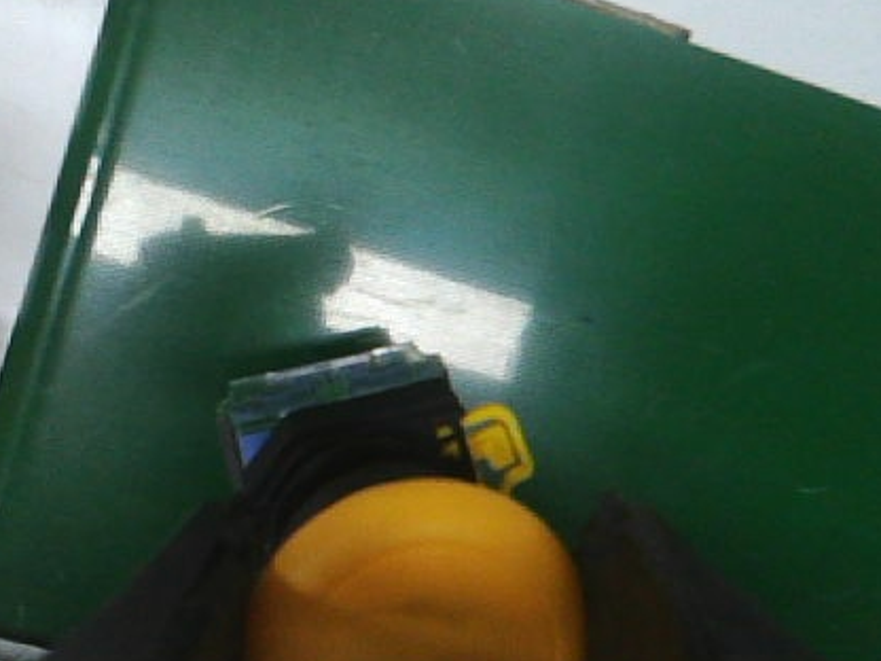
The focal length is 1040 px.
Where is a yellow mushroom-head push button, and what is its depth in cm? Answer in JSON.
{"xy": [416, 621], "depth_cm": 11.2}
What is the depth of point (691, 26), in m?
0.282
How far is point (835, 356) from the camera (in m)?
0.219
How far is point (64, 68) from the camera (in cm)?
26.2
